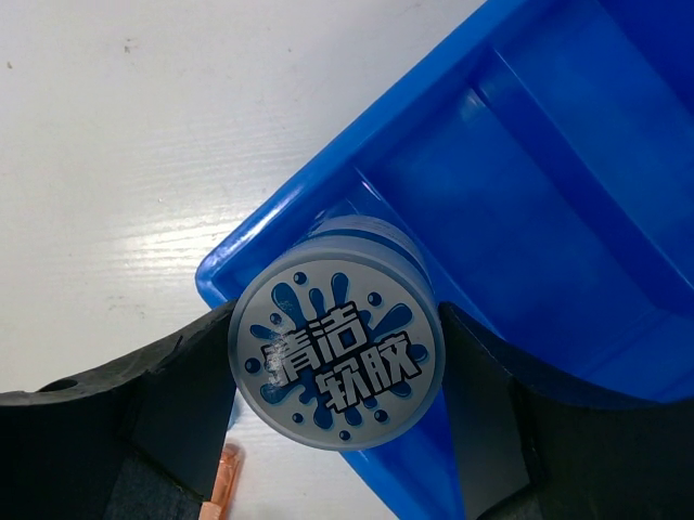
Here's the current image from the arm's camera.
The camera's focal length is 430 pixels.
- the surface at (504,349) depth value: 10.0 cm
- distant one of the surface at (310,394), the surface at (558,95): the surface at (558,95)
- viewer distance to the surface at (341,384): 11.8 cm
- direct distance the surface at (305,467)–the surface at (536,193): 23.4 cm
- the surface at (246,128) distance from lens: 26.6 cm
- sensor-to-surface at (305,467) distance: 28.9 cm
